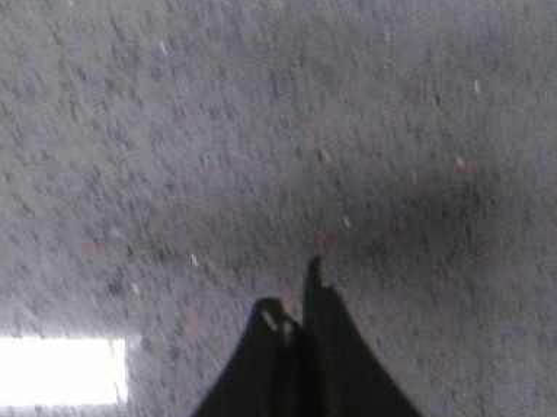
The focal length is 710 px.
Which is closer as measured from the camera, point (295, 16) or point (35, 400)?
point (35, 400)

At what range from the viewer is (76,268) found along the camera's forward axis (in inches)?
11.33

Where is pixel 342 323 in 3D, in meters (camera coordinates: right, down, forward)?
(0.009, 0.016, 0.104)

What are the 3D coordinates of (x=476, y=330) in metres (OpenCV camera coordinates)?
(0.085, 0.052, 0.312)

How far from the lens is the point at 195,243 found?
29.5cm

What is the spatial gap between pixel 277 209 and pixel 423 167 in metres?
0.067

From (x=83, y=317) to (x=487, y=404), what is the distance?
172 millimetres

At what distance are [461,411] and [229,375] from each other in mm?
243

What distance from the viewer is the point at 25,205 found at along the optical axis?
0.937 feet

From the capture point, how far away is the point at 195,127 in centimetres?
29.7

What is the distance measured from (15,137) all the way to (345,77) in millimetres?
138

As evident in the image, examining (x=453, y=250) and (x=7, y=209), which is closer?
(x=7, y=209)

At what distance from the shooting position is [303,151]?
0.303m

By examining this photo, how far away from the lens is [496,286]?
0.314 meters

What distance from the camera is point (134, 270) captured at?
0.291 meters

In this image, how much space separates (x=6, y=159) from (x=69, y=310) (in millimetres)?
65

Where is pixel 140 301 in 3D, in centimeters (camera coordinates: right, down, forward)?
(-5.5, 3.7, 29.1)

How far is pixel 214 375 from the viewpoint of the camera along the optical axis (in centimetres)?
29.5

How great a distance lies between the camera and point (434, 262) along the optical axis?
1.018ft

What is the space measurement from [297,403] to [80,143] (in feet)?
0.706

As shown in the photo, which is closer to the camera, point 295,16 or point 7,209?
point 7,209
